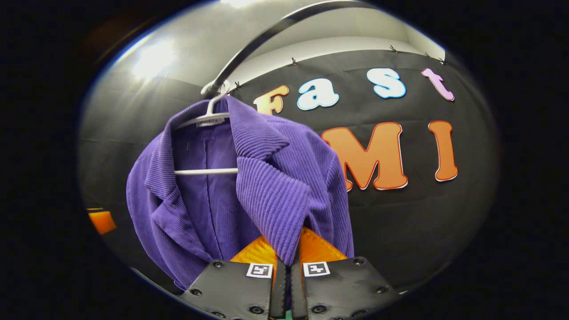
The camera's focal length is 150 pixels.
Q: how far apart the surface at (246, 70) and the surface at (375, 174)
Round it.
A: ~1.85 m.
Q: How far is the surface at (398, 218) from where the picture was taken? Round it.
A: ~0.43 m.
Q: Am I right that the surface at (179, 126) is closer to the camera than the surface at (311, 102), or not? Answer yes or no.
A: Yes.
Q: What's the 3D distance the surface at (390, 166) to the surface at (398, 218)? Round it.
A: ~0.27 m.
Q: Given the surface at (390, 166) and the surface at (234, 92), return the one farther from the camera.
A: The surface at (234, 92).
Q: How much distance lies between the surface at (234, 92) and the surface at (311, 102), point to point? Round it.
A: ~0.88 m.
